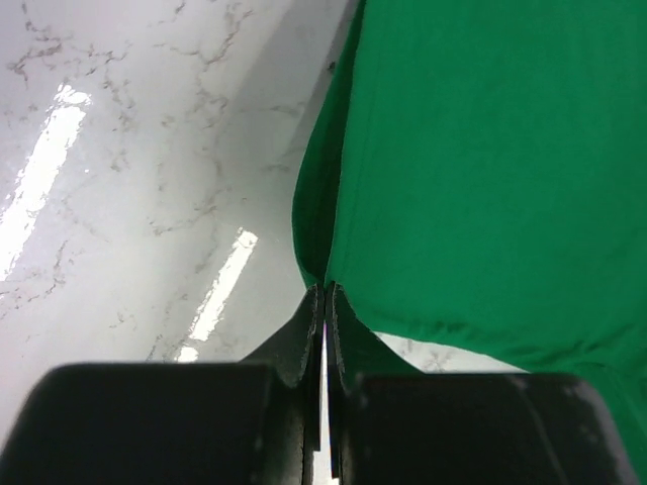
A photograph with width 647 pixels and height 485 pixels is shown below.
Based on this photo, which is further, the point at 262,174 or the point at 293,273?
the point at 293,273

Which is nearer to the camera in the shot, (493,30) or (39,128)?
(39,128)

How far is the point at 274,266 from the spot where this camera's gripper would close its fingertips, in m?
0.108

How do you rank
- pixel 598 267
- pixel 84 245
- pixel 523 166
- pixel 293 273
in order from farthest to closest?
pixel 598 267, pixel 523 166, pixel 293 273, pixel 84 245

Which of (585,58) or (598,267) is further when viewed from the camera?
(598,267)

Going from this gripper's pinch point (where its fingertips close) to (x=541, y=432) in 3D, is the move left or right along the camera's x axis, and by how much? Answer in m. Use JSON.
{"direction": "right", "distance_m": 0.018}

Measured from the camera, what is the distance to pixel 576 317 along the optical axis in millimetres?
366

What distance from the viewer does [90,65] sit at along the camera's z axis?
0.184 meters

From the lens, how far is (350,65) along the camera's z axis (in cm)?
23.6

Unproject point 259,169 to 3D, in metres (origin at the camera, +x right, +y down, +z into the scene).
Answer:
(-0.041, -0.044, 0.231)

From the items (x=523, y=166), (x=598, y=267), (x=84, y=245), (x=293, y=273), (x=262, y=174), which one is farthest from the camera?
(x=598, y=267)

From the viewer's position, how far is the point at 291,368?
0.075m

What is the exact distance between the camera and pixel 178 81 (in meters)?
0.201

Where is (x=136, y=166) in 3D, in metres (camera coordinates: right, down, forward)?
(-0.099, -0.040, 0.203)

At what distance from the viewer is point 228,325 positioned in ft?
0.819

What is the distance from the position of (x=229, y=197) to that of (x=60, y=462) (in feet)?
0.676

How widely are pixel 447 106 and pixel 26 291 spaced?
268 mm

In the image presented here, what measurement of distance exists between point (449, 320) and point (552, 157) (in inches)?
5.90

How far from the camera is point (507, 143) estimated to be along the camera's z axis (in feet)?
0.947

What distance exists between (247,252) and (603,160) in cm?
28.1

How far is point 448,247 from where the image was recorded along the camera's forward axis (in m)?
0.305

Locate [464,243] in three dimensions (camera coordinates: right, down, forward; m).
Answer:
(0.106, -0.001, 0.310)

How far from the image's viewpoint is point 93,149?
193mm

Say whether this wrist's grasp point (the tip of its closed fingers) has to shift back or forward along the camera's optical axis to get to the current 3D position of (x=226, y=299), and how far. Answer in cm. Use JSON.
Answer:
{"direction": "forward", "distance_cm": 9.5}

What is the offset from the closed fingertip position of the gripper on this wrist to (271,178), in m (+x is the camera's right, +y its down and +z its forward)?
(-0.033, -0.058, 0.086)

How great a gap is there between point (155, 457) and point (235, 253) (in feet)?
0.699

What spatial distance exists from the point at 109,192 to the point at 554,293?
1.165ft
